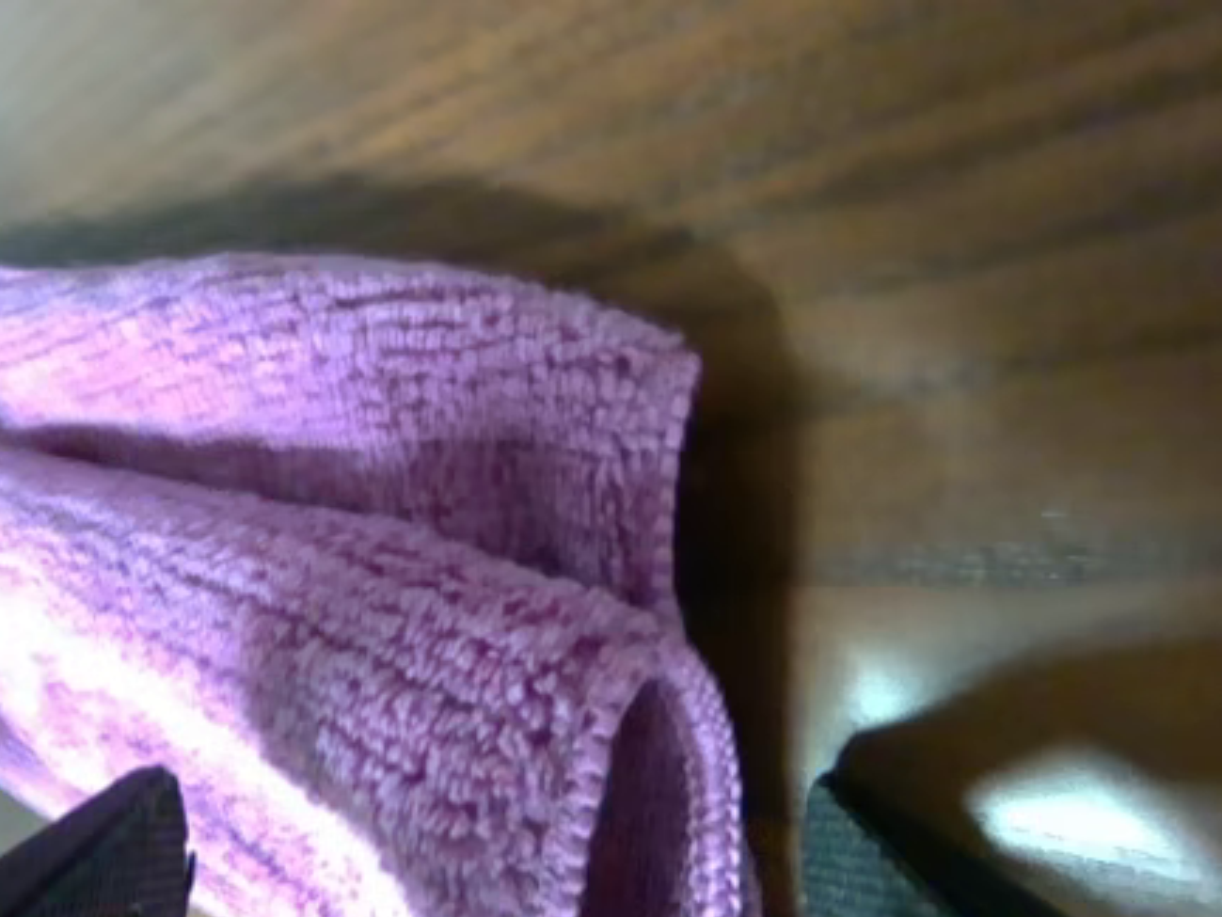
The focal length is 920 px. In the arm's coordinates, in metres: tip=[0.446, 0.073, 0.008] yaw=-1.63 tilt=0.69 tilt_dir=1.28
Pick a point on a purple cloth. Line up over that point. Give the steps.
Purple cloth: at (277, 481)
Spot straight below the gripper: (489, 839)
Error right in the picture ≈ -0.047 m
Error up in the picture ≈ 0.028 m
Picture right, in the arm's axes = (cos(yaw), sin(yaw)) = (cos(-1.63), sin(-1.63)) = (-0.059, -0.998)
Picture up, in the arm's axes = (-sin(yaw), cos(yaw)) = (0.998, -0.059)
Move = error right * picture right + error up * picture up = -0.047 * (-0.059, -0.998) + 0.028 * (0.998, -0.059) = (0.031, 0.045) m
Target = tip + move = (0.446, 0.073) + (0.031, 0.045) = (0.477, 0.118) m
Distance to move = sqrt(0.031^2 + 0.045^2) = 0.055 m
Already lined up (within 0.02 m)? 0.055 >= 0.02, so no
